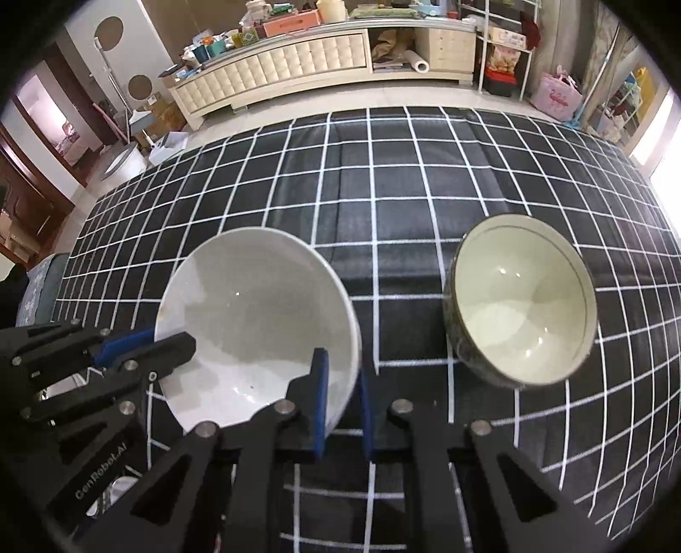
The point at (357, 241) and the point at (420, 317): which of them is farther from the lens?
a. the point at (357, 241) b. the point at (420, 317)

a. the point at (357, 241)

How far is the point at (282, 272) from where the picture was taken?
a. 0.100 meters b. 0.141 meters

b. 0.141 meters

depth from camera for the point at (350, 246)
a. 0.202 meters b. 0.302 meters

a. 0.202 meters

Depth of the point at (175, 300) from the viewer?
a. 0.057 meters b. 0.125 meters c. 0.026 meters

b. 0.125 meters

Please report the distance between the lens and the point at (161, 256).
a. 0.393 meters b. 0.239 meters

b. 0.239 meters

